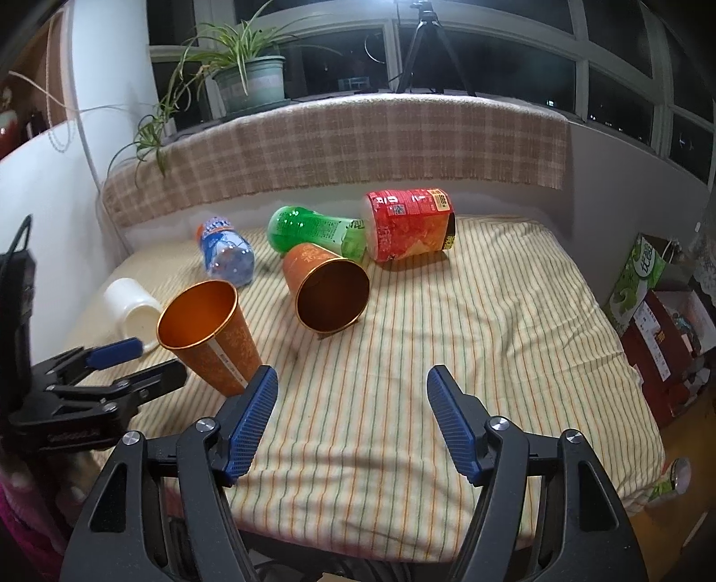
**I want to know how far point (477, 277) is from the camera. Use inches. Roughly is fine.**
11 inches

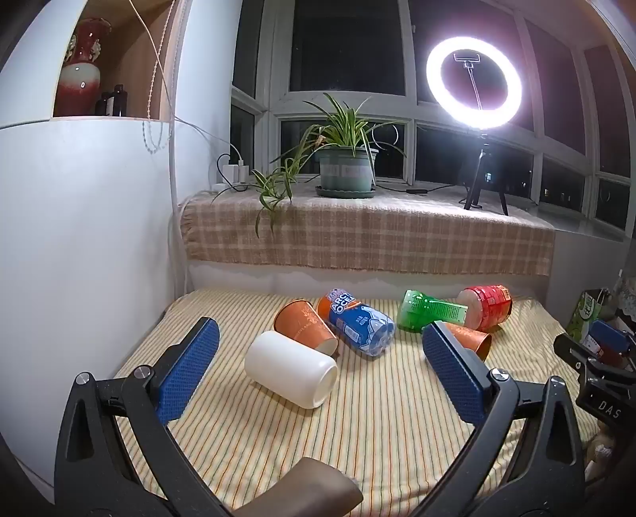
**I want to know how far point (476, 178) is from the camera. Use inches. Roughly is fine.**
19 inches

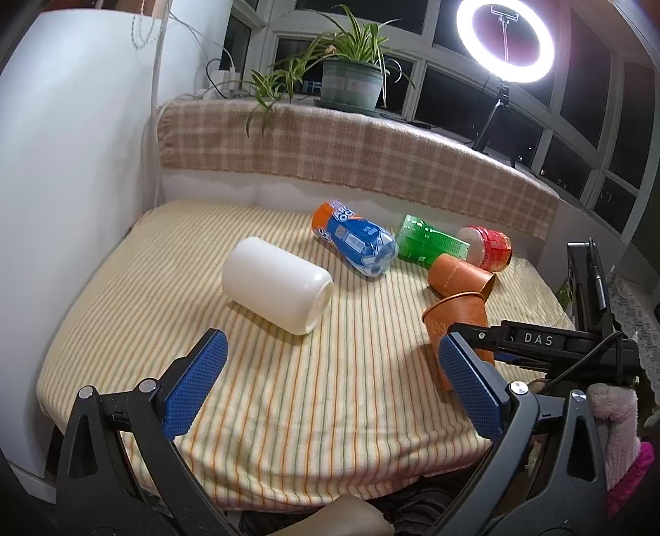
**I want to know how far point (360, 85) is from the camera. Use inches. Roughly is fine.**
17 inches

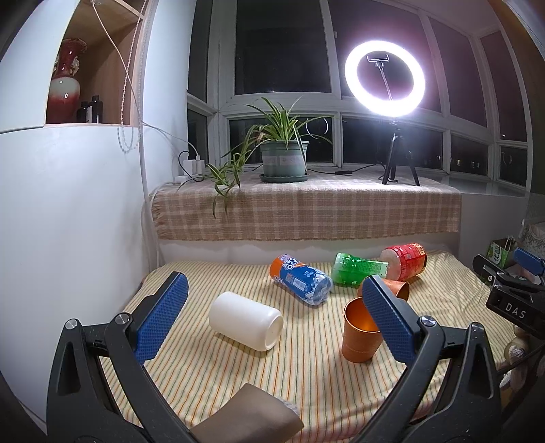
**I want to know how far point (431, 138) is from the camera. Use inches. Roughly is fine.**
44 inches

